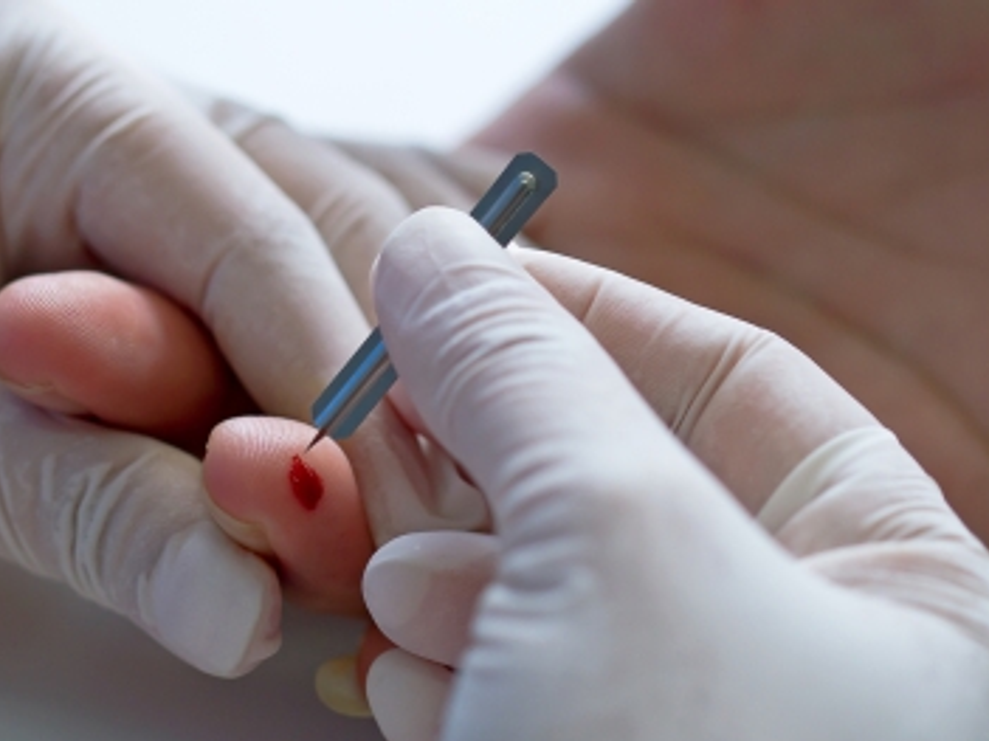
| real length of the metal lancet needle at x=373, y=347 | 0.038 m |
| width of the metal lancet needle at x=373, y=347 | 0.004 m |
